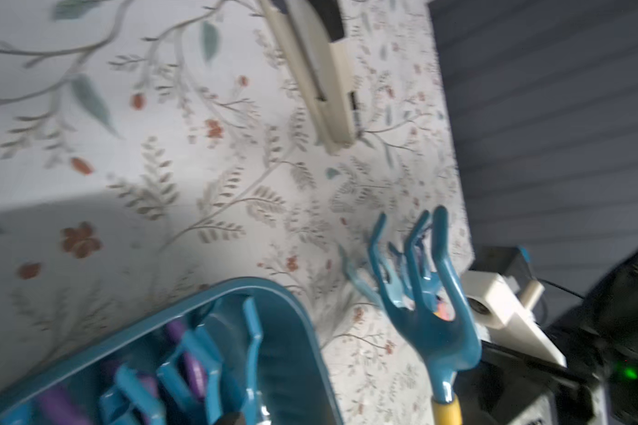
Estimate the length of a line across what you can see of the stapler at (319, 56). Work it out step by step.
Real size ≈ 5.4 cm
Endpoints: (289, 68), (347, 47)
Size in the image = √((347 − 289)² + (68 − 47)²) = 62 px
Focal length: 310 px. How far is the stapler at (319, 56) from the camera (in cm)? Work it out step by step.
Depth = focal length × real size ÷ size in the image = 310 × 5.4 ÷ 62 = 27.0 cm
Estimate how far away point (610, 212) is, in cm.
54.8
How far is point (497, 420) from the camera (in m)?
0.219
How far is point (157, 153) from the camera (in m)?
0.189
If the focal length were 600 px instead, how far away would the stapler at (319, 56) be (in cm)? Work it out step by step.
Depth = focal length × real size ÷ size in the image = 600 × 5.4 ÷ 62 = 52.3 cm
